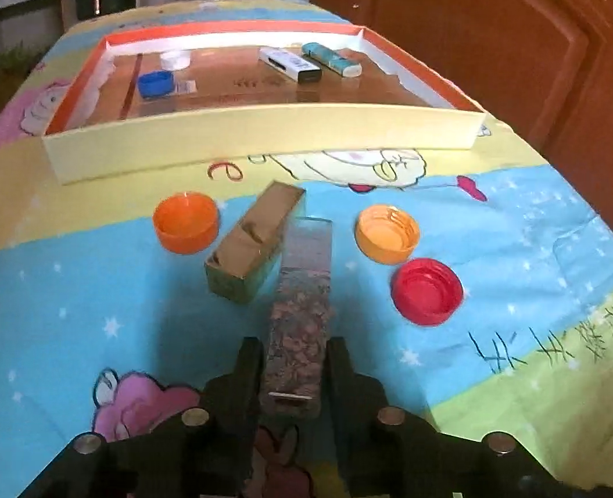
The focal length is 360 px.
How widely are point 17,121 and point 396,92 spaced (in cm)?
35.0

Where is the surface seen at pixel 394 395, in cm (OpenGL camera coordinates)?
(3.3, -5.5, -12.5)

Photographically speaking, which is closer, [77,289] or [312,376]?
[312,376]

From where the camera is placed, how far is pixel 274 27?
1.135ft

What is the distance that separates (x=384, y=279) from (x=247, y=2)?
2.135 feet

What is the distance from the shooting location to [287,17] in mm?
494

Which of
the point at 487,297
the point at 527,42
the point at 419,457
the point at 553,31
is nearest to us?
the point at 419,457

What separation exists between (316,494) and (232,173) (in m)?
0.164

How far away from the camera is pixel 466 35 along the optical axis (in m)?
0.512

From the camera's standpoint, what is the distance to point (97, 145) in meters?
0.166

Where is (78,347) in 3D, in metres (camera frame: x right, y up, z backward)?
(-0.090, -0.039, -0.117)

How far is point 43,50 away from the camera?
3.694 ft

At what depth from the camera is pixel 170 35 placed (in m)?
0.316

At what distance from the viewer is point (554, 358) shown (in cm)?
14.1

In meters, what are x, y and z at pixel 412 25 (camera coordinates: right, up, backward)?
(0.212, 0.443, -0.588)

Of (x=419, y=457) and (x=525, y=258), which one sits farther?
(x=525, y=258)

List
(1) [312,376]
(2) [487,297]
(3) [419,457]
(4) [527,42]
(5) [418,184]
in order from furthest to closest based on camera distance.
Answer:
(4) [527,42]
(5) [418,184]
(2) [487,297]
(1) [312,376]
(3) [419,457]

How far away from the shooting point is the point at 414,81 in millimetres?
309

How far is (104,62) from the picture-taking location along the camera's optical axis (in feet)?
0.932

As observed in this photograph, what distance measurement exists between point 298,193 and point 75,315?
0.115 metres

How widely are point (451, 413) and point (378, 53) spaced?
1.207ft

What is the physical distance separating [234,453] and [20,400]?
0.320 ft
